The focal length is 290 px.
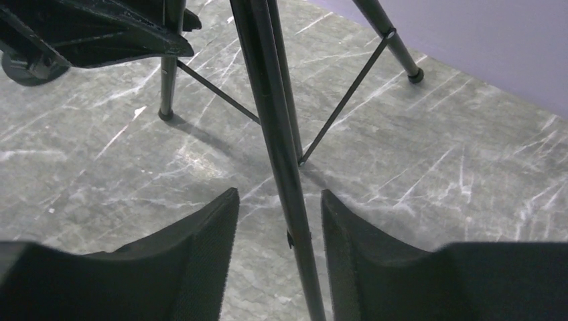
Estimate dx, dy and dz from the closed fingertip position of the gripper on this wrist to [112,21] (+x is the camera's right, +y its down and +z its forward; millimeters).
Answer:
(-100, -101, 23)

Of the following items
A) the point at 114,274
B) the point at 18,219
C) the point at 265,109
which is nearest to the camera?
the point at 114,274

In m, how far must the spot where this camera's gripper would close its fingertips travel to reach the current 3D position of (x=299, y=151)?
0.19

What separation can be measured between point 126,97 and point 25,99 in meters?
0.16

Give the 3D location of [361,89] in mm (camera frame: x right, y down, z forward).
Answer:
(93, -91, 376)

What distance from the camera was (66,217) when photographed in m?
0.35

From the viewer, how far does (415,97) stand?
363mm

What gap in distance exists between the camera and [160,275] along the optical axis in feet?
0.20

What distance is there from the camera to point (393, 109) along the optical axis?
1.182ft

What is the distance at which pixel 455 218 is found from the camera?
1.005 feet

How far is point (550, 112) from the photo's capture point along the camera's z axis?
0.34 meters

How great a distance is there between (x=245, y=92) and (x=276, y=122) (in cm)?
27.9

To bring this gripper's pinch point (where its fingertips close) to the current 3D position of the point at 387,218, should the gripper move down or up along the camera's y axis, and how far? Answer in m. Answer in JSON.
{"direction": "down", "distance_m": 0.045}

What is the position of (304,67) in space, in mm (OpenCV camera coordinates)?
(21, -125, 397)

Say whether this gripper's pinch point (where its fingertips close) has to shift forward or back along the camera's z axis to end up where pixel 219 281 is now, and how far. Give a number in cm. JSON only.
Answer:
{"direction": "back", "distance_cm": 4.1}

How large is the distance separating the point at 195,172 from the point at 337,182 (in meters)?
0.17

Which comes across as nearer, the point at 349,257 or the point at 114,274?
the point at 114,274

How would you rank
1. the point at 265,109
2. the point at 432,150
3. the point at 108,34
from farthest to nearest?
the point at 432,150, the point at 108,34, the point at 265,109

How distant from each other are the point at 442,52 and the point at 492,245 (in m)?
0.41

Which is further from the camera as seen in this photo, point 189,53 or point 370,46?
point 370,46

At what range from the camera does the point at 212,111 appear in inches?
15.24

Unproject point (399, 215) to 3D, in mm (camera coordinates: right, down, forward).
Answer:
(119, 61, 313)

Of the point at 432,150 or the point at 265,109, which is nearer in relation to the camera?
the point at 265,109

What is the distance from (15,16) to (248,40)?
0.14 meters

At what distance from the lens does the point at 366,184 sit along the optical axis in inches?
12.98

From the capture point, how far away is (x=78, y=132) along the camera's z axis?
39.8 cm
